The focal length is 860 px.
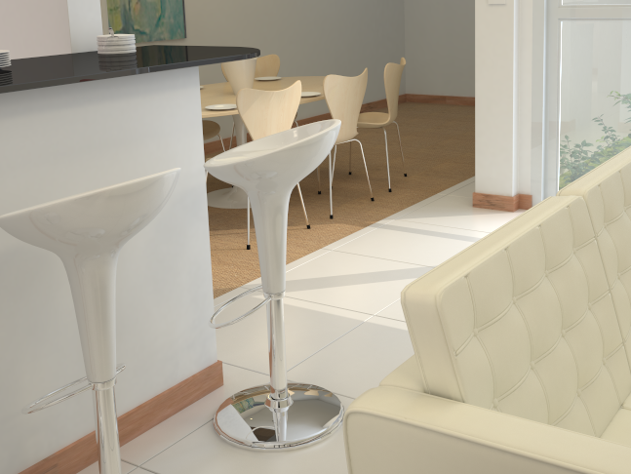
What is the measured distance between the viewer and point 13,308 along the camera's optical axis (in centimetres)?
248

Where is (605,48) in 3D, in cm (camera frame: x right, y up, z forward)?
(171, 111, 494)

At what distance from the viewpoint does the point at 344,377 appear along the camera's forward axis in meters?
3.28

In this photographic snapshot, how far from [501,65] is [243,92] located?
164 cm

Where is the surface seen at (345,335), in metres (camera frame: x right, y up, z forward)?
(0.13, -0.41, 3.65)

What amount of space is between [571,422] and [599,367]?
22 centimetres

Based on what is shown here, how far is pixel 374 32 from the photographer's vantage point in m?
9.62

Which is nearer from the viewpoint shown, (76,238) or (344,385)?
(76,238)

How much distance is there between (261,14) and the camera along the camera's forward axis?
7974mm

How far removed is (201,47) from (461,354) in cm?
220

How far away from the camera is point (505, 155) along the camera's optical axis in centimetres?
533

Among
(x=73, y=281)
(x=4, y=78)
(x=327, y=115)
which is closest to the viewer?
(x=73, y=281)

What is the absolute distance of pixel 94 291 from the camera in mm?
2199

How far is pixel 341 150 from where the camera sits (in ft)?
24.8

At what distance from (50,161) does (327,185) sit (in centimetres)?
390

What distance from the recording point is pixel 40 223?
1982mm

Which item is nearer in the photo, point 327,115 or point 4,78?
point 4,78

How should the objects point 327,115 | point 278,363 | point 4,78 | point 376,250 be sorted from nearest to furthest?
1. point 4,78
2. point 278,363
3. point 376,250
4. point 327,115

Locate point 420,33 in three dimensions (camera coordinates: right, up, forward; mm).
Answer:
(1251, 2415, 10061)

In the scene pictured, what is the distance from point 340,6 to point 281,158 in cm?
684

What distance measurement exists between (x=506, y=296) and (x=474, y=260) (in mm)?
114

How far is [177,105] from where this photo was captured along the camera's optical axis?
9.46 feet

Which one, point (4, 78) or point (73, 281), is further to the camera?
point (4, 78)
